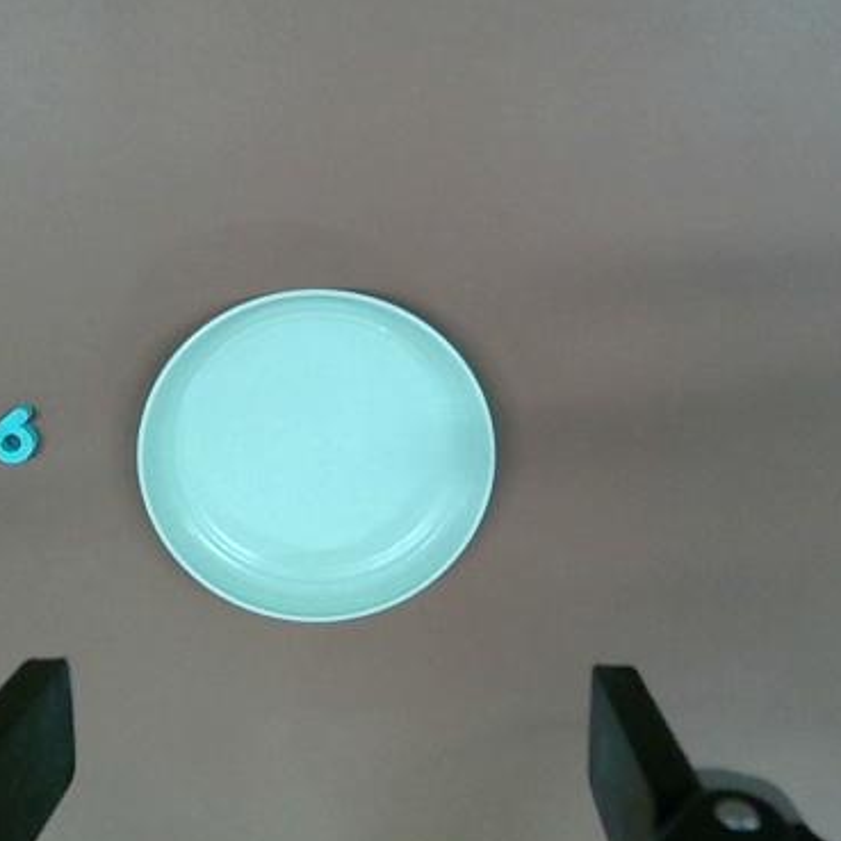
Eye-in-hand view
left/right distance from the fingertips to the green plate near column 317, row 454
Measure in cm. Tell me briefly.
3.2cm left, roughly.
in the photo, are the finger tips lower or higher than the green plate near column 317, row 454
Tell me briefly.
In the photo, the finger tips appear lower than the green plate near column 317, row 454.
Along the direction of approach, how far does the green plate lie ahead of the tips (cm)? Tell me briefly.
34.6cm forward.
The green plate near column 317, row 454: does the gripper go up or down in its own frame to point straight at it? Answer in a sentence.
The gripper should go down.
